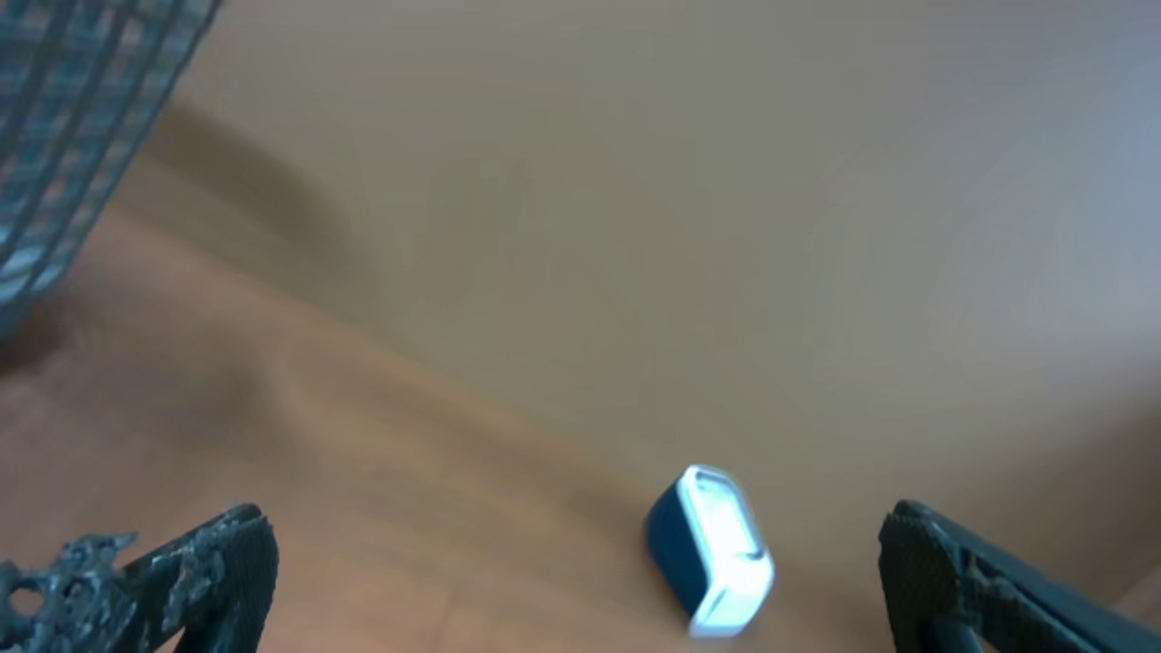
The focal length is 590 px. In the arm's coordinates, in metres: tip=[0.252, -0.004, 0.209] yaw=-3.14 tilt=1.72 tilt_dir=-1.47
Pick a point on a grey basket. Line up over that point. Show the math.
Grey basket: at (95, 53)
Where the gripper would land: below the picture
Error right in the picture ≈ -0.234 m
Error up in the picture ≈ 0.195 m
Picture right, in the arm's axes = (cos(yaw), sin(yaw)) = (cos(-3.14), sin(-3.14)) = (-1.000, -0.002)
Picture up, in the arm's axes = (-sin(yaw), cos(yaw)) = (0.002, -1.000)
Move = error right · picture right + error up · picture up = -0.234 · (-1.000, -0.002) + 0.195 · (0.002, -1.000) = (0.234, -0.195) m
Goal = tip + move = (0.252, -0.004) + (0.234, -0.195) = (0.486, -0.199) m
Length of the move = √(0.234² + (-0.195)²) = 0.305 m
Lined up already (within 0.02 m)? 0.305 ≥ 0.02, so no
